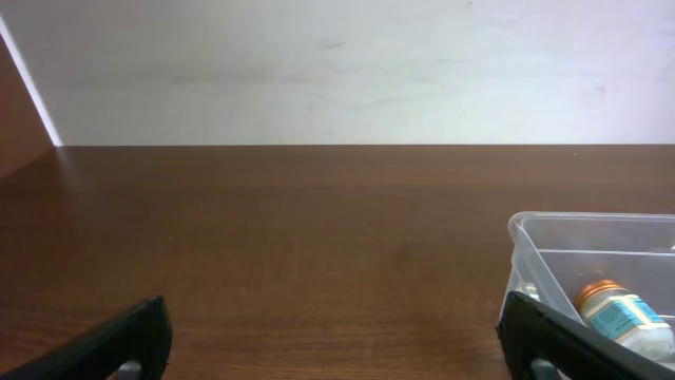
Is the jar at pixel (622, 315) or the point at (390, 217) the nearer one? Answer in a sentence. Between the jar at pixel (622, 315) and the point at (390, 217), the lens is nearest to the jar at pixel (622, 315).
Tell me how far into the scene the point at (400, 129) sits, measured from the camera. Tell me briefly. The point at (400, 129) sits 0.606 meters from the camera.
The point at (396, 177) from the jar at pixel (622, 315), distance? Answer in a sentence. The distance from the point at (396, 177) to the jar at pixel (622, 315) is 0.317 meters.
From this vantage point, how far off is the point at (273, 240)? Tell me briefly. The point at (273, 240) is at a depth of 0.391 meters.
Need depth of the point at (42, 21) from the camera. Answer in a sentence. The point at (42, 21) has a depth from the camera of 0.540 meters.
Range to the point at (657, 107)? Answer in a sentence. The estimated depth of the point at (657, 107) from the camera is 0.570 meters.
From this vantage point, how far off is the point at (469, 93)? Use a full sentence. The distance from the camera to the point at (469, 93) comes out to 0.571 meters.
Find the distance between the point at (390, 217) and the point at (273, 240). Answer in a sentence. The point at (390, 217) and the point at (273, 240) are 0.144 meters apart.
